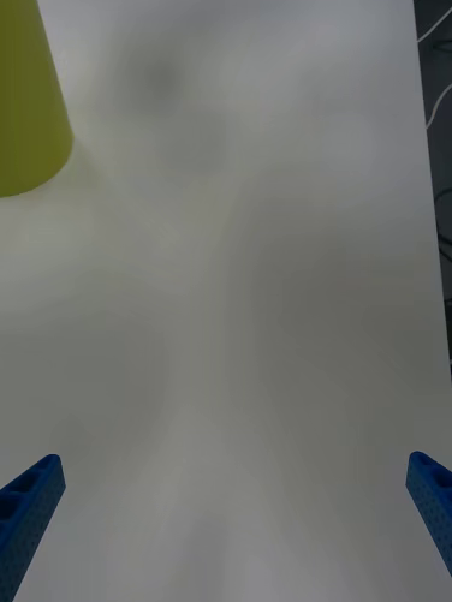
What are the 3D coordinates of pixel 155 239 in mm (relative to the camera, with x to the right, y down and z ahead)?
(-75, -65, 512)

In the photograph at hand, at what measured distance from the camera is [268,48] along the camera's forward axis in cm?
66.3

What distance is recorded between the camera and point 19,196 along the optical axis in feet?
1.81

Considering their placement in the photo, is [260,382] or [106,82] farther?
[106,82]

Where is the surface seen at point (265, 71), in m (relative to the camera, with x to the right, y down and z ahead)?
(0.052, -0.302, 0.640)

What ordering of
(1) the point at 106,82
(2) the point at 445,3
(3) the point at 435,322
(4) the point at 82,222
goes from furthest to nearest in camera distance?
1. (2) the point at 445,3
2. (1) the point at 106,82
3. (4) the point at 82,222
4. (3) the point at 435,322

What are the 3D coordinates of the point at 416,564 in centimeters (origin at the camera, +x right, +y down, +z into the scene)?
(14.7, 20.3, 34.5)

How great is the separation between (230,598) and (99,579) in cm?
10.3

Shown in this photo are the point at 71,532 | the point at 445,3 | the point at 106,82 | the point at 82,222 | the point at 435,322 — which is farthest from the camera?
the point at 445,3

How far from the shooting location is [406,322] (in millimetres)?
448

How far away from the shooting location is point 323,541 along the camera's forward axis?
1.174 feet

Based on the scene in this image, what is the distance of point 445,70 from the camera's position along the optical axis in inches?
76.99

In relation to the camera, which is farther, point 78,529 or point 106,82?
point 106,82

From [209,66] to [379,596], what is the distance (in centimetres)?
63.4

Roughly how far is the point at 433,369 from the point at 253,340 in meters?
0.17

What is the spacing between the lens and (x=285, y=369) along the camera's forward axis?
0.43m

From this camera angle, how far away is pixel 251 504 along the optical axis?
0.38 metres

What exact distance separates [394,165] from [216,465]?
0.39 m

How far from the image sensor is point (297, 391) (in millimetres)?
420

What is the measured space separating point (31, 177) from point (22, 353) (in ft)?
0.69

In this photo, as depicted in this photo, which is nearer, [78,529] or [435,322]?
[78,529]

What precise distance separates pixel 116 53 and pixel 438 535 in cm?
71.2

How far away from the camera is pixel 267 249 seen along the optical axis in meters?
0.50
